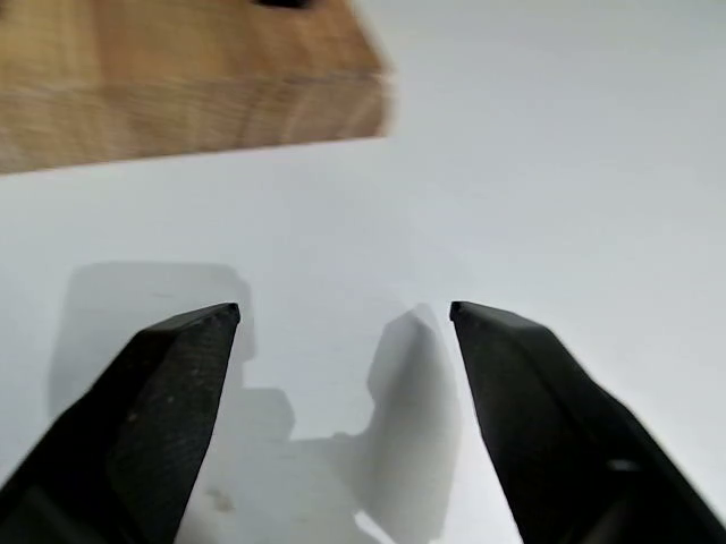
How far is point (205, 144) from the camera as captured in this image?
13.4cm

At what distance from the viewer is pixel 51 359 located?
9.9 cm

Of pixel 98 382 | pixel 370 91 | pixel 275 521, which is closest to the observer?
pixel 98 382

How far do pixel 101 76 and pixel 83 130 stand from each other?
0.066ft

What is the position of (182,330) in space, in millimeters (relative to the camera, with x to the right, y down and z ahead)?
(-36, 8, 71)

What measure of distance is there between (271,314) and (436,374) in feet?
0.188

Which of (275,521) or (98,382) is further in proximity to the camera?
(275,521)

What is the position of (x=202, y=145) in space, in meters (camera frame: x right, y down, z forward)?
(-0.061, -0.057, 0.135)

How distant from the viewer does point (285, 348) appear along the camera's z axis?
11.0cm

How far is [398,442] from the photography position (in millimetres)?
103

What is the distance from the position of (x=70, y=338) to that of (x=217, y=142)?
3.34 inches

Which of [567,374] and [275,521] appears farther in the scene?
[275,521]

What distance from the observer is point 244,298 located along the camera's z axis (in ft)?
0.375

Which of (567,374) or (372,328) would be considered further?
(372,328)

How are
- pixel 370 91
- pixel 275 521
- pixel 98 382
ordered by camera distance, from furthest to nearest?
1. pixel 370 91
2. pixel 275 521
3. pixel 98 382

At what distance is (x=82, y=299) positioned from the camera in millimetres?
107

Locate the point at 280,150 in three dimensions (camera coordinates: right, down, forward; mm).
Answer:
(-32, -58, 142)

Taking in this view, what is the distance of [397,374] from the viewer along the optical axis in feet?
0.364

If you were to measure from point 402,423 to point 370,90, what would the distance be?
122mm

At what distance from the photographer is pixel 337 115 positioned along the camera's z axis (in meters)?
0.139

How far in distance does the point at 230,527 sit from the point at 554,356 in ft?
0.288

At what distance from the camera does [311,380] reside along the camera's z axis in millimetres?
107
